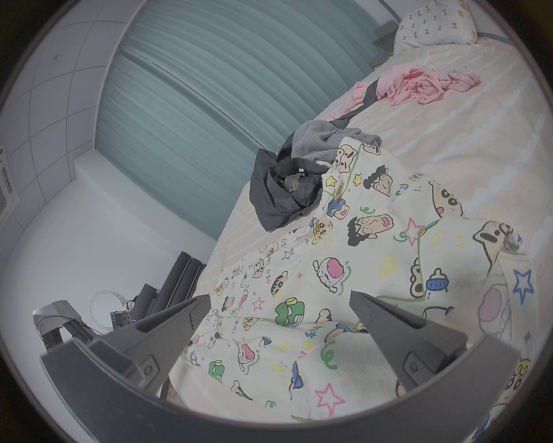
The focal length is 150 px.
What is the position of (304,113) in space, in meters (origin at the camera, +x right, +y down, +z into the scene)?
(0.260, -0.972, 1.150)

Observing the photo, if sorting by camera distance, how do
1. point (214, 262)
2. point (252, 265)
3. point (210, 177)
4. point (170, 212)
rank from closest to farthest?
point (252, 265), point (214, 262), point (210, 177), point (170, 212)

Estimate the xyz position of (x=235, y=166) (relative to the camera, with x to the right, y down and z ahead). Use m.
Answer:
(-0.448, -0.613, 1.560)

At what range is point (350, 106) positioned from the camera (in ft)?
1.53

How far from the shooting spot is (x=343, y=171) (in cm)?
23.9

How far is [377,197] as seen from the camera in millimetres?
172

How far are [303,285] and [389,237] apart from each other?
0.400 ft

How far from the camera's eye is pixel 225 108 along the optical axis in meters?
1.15

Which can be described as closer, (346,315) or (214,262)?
(346,315)

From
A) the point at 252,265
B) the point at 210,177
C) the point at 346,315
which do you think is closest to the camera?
the point at 346,315

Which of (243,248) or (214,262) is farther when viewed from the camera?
(214,262)

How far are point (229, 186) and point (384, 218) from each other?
5.860 ft

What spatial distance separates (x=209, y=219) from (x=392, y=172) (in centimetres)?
227.8

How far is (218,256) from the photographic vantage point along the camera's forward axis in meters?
0.65

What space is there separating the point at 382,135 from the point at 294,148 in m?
0.23

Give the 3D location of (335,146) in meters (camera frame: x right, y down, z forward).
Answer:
(0.119, -0.149, 0.266)

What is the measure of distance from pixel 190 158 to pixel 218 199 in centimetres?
61.7

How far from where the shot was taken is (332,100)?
3.417ft

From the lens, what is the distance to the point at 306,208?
0.30m

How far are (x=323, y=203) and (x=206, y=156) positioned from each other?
1.68m

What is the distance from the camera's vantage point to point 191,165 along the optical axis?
5.159ft

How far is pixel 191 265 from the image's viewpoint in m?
1.91

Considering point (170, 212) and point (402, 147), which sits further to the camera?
point (170, 212)
